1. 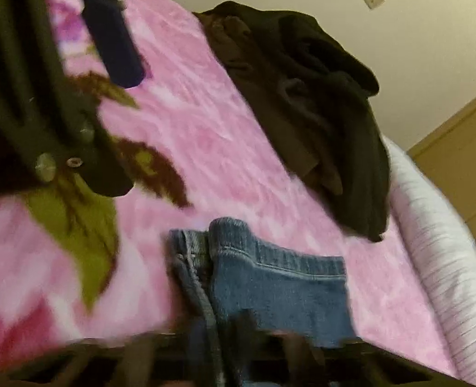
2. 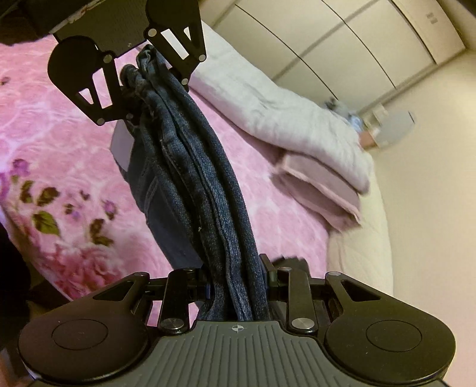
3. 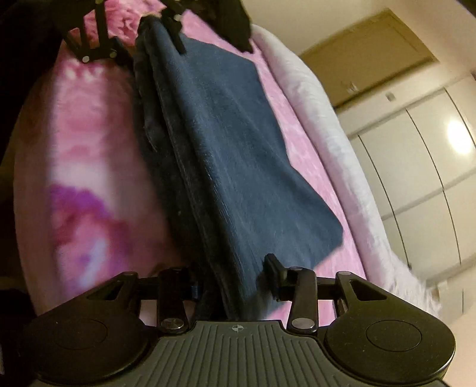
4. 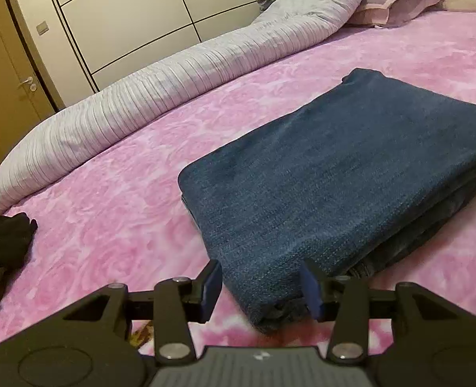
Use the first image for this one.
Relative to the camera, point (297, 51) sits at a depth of 415 mm.
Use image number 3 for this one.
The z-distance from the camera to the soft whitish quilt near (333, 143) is 772 mm.
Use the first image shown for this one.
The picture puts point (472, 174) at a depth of 1846 mm.
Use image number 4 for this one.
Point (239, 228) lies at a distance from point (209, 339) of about 84 mm.
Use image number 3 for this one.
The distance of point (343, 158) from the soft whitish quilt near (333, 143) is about 69 mm.
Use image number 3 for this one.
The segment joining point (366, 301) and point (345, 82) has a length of 2465 mm.
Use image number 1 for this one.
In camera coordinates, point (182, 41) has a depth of 355 mm.
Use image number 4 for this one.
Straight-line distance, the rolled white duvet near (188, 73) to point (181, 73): 21 mm.
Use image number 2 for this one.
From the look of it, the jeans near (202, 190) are 100 mm from the camera.
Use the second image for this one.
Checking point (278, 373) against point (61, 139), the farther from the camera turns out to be point (61, 139).
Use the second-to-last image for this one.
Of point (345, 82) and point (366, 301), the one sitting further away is point (345, 82).
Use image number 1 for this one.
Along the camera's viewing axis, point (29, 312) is 91 mm out.
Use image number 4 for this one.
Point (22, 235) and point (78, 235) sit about 169 mm from each other.
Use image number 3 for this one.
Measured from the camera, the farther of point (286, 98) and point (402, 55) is point (402, 55).
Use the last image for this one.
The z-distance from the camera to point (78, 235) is 432 mm.
